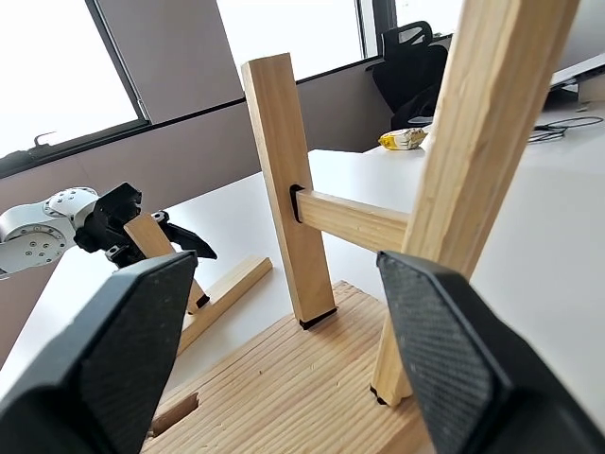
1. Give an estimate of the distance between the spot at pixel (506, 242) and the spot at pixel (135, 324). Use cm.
The direct distance between the spot at pixel (506, 242) and the spot at pixel (135, 324) works out to 37.2cm.
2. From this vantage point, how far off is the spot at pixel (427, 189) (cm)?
The spot at pixel (427, 189) sits 11.1cm from the camera.
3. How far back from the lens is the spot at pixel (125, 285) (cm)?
The range from the camera to the spot at pixel (125, 285) is 7.1cm.
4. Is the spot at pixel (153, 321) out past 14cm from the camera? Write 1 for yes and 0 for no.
0
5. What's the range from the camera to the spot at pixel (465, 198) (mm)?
The camera sees the spot at pixel (465, 198) at a depth of 104mm.
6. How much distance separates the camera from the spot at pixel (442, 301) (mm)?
The z-distance from the camera to the spot at pixel (442, 301) is 66mm.
